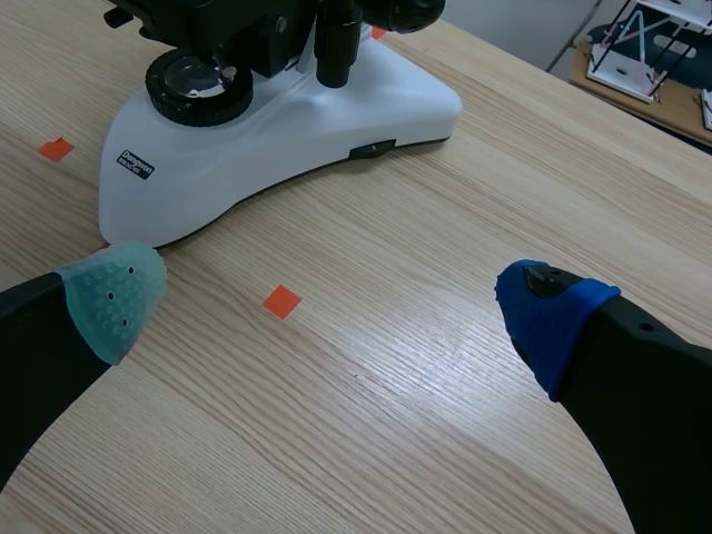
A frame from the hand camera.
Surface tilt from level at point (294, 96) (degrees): 31
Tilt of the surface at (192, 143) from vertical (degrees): 60
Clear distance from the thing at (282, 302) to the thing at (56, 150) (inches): 7.7
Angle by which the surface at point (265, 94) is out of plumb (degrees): 78
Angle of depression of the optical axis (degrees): 60
